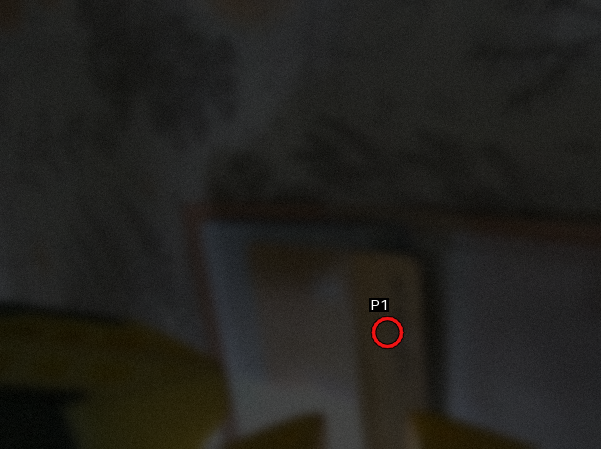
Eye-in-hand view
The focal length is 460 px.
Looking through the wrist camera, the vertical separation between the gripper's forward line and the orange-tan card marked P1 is 1.1 centimetres up.
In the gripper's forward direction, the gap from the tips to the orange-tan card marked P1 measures 2.0 centimetres.
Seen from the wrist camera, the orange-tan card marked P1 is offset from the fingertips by 0.5 centimetres right.
